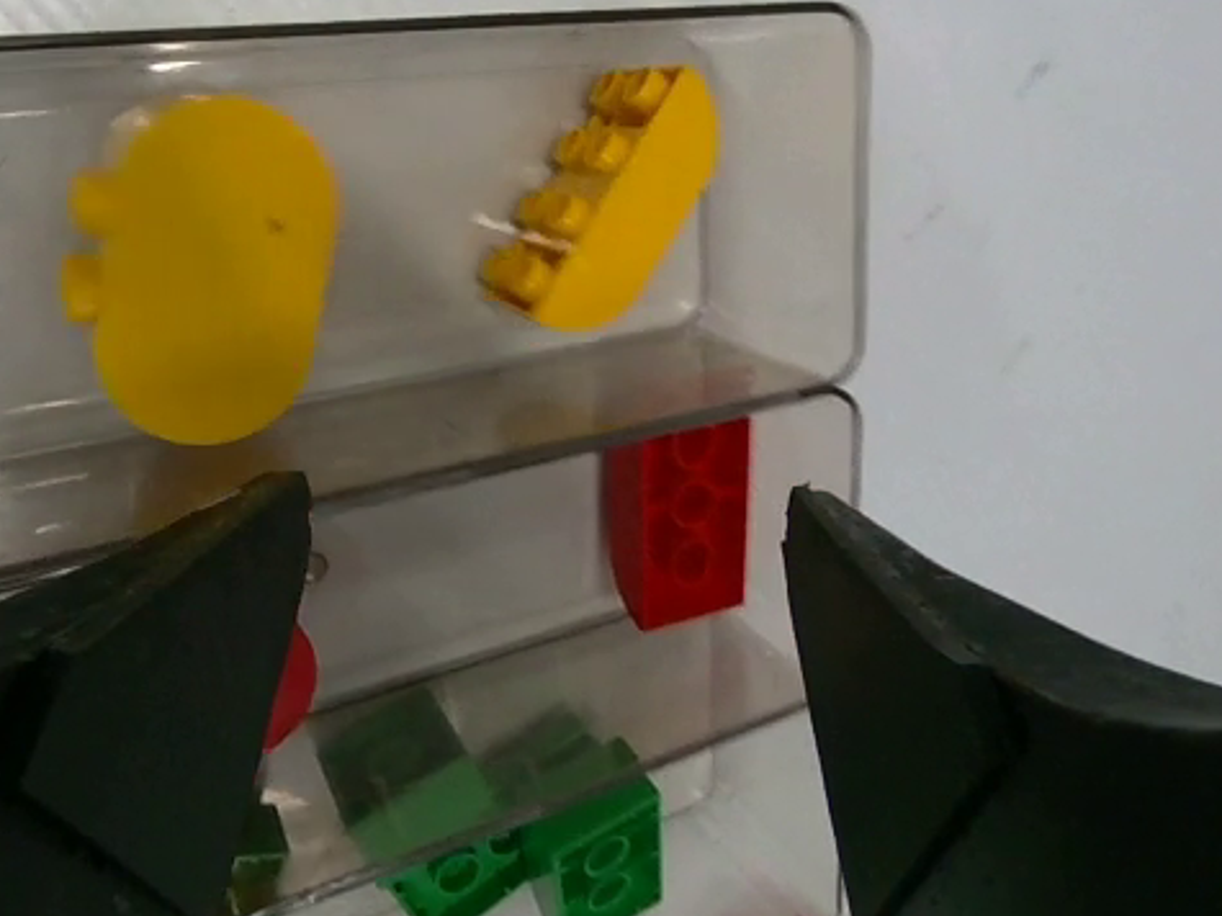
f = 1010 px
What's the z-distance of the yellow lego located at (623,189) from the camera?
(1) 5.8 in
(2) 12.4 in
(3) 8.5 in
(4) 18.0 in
3
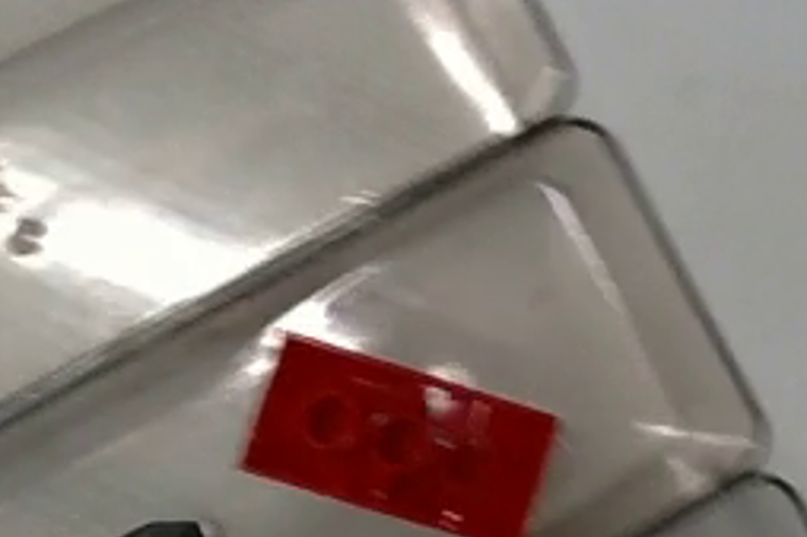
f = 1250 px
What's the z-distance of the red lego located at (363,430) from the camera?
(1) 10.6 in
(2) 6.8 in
1
